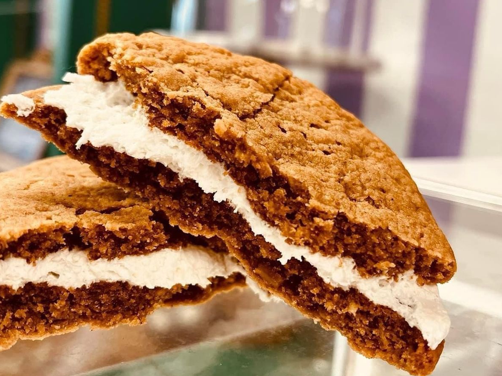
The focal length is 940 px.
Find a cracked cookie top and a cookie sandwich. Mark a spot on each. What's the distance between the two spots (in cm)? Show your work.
Cracked cookie top: pixel (283, 147), depth ≈ 19.0 cm
Cookie sandwich: pixel (260, 180), depth ≈ 18.8 cm
Difference across the image ≈ 0.8 cm
Depth difference = 19.0 − 18.8 = 0.2 cm
Distance = √(difference across the image² + depth difference²) = √(0.8² + 0.2²) = 0.8 cm
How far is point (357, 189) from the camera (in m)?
0.190
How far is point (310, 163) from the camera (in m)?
0.190
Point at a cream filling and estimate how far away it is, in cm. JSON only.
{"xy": [194, 165], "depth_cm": 19.5}
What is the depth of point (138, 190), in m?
0.204
